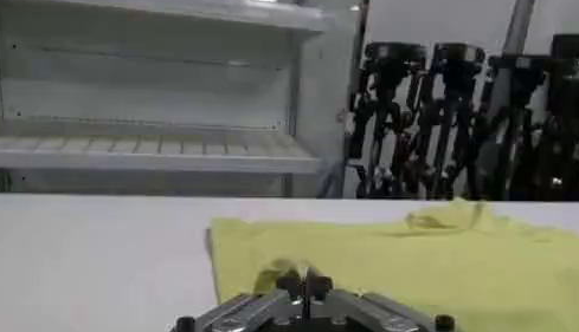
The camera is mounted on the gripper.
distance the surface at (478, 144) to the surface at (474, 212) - 1.1 metres
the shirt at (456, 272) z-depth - 0.4 metres
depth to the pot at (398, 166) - no pot visible
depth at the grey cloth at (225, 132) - not in this picture
